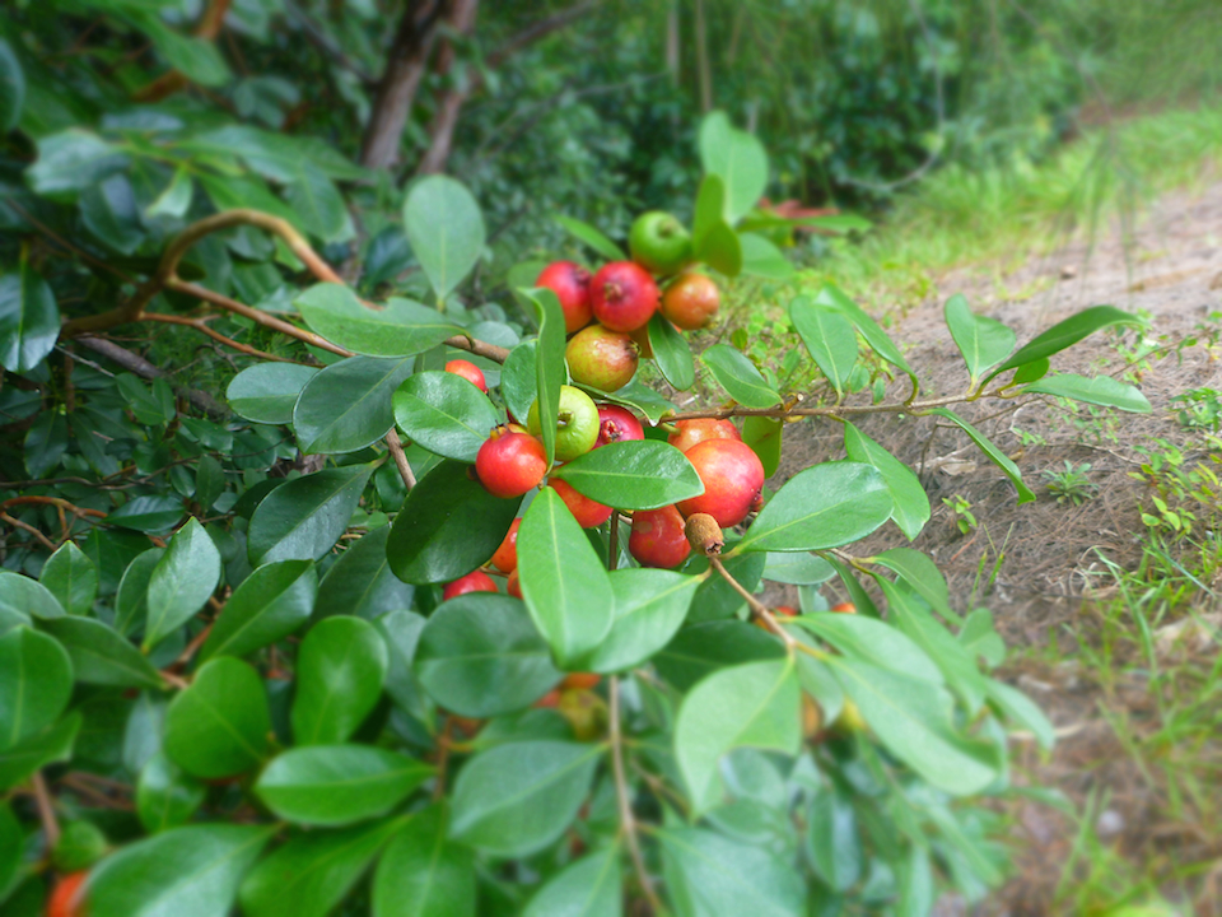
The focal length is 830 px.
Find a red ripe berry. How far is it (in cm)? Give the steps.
Pixel: (724, 480)
Edges: (722, 527), (728, 440)
Apparent size = √((728 - 722)² + (527 - 440)²) = 87 px
True size ≈ 3.1 cm
Distance from the camera = focal length · true size / apparent size = 830 · 3.1 / 87 = 29.6 cm
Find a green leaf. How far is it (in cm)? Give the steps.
Pixel: (547, 362)
Edges: (545, 288), (550, 464)
Apparent size = √((550 - 545)² + (464 - 288)²) = 176 px
True size ≈ 5.2 cm
Distance from the camera = focal length · true size / apparent size = 830 · 5.2 / 176 = 24.5 cm
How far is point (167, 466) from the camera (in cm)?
40.2
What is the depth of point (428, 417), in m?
0.284
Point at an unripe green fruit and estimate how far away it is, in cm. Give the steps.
Pixel: (570, 423)
Edges: (568, 386), (573, 459)
Apparent size = √((573 - 568)² + (459 - 386)²) = 73 px
True size ≈ 2.4 cm
Distance from the camera = focal length · true size / apparent size = 830 · 2.4 / 73 = 27.3 cm
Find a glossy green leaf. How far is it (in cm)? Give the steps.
Pixel: (561, 578)
Edges: (541, 492), (579, 657)
Apparent size = √((579 - 541)² + (657 - 492)²) = 169 px
True size ≈ 4.6 cm
Distance from the camera = focal length · true size / apparent size = 830 · 4.6 / 169 = 22.6 cm
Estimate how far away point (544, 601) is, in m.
0.218
